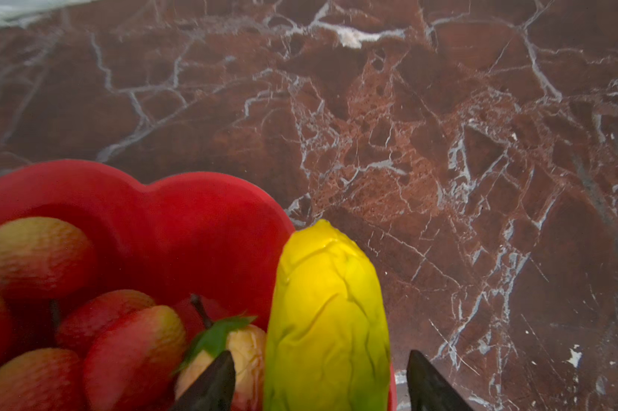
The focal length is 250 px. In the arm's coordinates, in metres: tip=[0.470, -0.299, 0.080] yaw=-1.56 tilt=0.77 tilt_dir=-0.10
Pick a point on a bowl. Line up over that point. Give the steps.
Bowl: at (194, 233)
Spot straight below the gripper: (318, 367)
Error right in the picture ≈ -0.065 m
Error up in the picture ≈ 0.058 m
Picture right, in the arm's axes = (cos(yaw), sin(yaw)) = (cos(-1.56), sin(-1.56)) = (0.011, -1.000)
Picture up, in the arm's axes = (-sin(yaw), cos(yaw)) = (1.000, 0.011)
Move = error right × picture right + error up × picture up = -0.065 × (0.011, -1.000) + 0.058 × (1.000, 0.011) = (0.057, 0.066) m
Target = tip + move = (0.470, -0.299) + (0.057, 0.066) = (0.527, -0.233) m
Length of the move = √(0.057² + 0.066²) = 0.087 m
Lined up before the move (within 0.02 m)? 0.087 ≥ 0.02, so no
